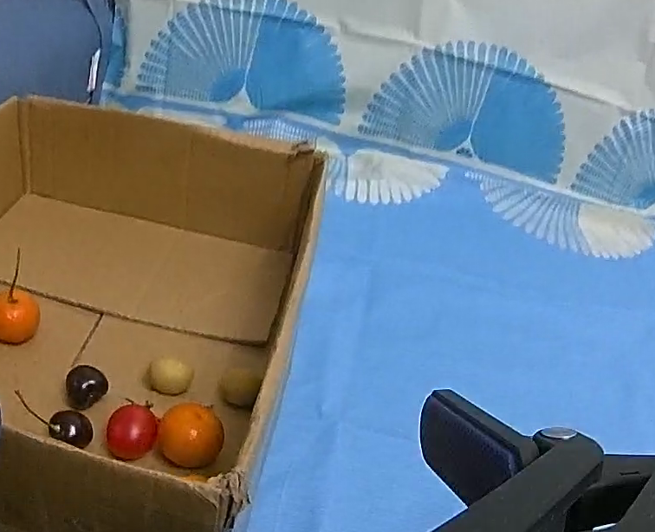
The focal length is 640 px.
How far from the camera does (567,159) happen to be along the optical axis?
2.687ft

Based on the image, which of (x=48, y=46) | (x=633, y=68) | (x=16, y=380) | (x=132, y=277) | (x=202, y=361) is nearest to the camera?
(x=16, y=380)

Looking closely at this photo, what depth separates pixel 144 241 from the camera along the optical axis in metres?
0.549

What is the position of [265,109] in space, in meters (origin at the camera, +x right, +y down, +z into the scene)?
(-0.078, -0.202, 0.823)

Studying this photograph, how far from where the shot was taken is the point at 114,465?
245 millimetres

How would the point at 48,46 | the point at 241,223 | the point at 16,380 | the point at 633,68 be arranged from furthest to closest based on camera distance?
the point at 633,68 > the point at 48,46 > the point at 241,223 > the point at 16,380

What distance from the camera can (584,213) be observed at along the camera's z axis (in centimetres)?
79.2

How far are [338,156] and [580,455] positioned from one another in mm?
732

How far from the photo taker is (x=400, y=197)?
743mm

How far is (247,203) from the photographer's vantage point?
1.817ft

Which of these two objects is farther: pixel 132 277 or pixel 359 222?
pixel 359 222

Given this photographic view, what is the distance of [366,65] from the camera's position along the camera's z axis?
79.0cm

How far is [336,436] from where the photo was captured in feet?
1.475

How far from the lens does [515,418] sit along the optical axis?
492 millimetres

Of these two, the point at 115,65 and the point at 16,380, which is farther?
the point at 115,65

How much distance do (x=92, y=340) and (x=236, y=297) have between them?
121 millimetres

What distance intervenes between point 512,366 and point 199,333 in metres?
0.268

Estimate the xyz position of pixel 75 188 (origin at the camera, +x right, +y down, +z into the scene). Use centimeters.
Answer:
(-23.0, -7.1, 56.3)

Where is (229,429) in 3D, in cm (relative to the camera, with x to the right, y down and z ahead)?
(-6.0, 10.4, 40.0)

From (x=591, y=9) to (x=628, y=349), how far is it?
0.436 metres

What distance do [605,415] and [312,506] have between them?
0.272 m

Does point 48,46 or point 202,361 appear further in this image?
point 48,46

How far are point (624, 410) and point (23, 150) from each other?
0.587 m
